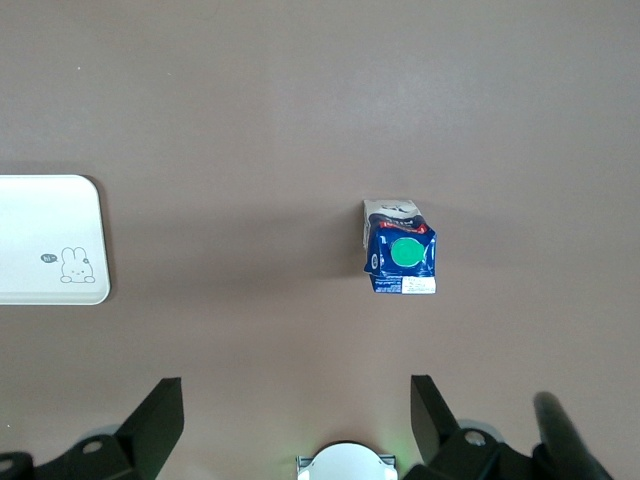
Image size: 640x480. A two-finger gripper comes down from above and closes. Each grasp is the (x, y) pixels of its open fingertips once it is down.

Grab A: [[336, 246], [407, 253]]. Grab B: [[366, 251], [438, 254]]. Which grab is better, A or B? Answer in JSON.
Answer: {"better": "B", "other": "finger_hits_object"}

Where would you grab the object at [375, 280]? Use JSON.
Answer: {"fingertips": [[363, 250], [438, 256]]}

